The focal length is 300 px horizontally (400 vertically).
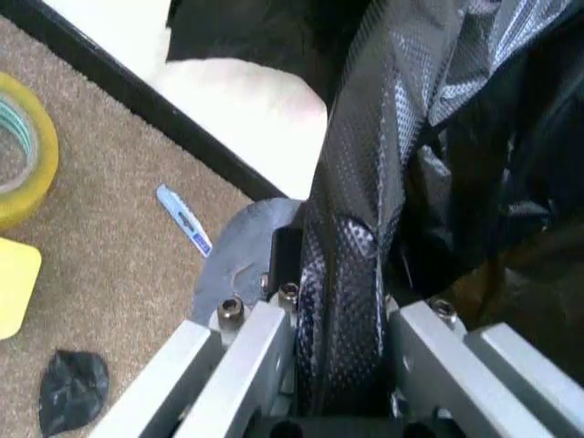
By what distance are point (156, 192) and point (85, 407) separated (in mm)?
227

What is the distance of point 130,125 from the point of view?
1.438 feet

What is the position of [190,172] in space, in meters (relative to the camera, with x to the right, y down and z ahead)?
(-0.169, -0.062, 0.497)

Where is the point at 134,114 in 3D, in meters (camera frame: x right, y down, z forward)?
(-0.237, -0.122, 0.446)

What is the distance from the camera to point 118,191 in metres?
0.411

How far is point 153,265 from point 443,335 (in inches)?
16.72

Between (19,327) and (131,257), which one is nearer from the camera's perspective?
(19,327)

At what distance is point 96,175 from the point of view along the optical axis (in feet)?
1.296

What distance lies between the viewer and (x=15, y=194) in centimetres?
30.0

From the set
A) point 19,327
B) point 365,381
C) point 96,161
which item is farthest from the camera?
point 96,161

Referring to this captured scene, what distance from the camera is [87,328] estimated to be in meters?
0.352

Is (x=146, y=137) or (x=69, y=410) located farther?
(x=146, y=137)

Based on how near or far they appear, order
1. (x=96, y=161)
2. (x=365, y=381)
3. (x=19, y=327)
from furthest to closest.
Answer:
(x=96, y=161) → (x=19, y=327) → (x=365, y=381)

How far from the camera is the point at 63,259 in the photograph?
0.351 metres

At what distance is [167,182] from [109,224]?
0.324 ft

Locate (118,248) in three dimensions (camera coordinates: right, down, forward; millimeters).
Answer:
(-233, 28, 396)

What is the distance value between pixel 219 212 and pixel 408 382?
1.546 ft

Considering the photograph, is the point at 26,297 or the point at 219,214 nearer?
the point at 26,297

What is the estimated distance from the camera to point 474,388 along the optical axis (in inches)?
2.33

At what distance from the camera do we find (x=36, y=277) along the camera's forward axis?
329mm

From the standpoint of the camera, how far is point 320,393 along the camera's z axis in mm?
84

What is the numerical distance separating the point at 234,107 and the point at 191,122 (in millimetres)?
79

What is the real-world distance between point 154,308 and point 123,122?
210 mm
